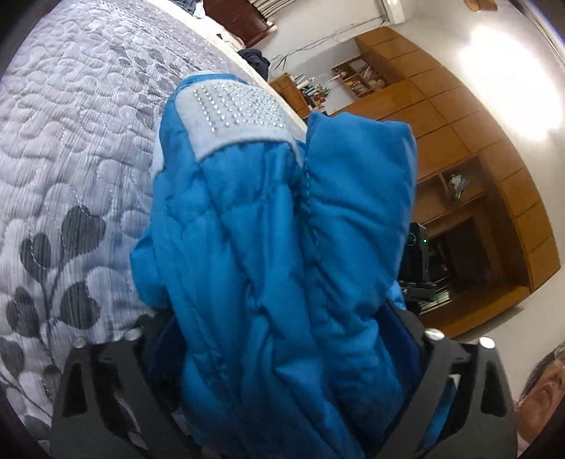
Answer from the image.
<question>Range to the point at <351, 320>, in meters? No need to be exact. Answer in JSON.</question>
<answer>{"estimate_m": 0.07}</answer>
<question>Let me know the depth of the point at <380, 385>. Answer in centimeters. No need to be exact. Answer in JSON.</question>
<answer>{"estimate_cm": 7}</answer>
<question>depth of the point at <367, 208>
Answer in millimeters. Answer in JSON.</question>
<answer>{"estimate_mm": 69}</answer>
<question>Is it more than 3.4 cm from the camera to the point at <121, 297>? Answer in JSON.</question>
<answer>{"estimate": true}</answer>
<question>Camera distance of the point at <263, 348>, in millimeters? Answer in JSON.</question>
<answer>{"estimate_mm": 66}</answer>
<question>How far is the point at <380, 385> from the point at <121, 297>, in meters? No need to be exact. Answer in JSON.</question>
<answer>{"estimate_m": 0.12}</answer>
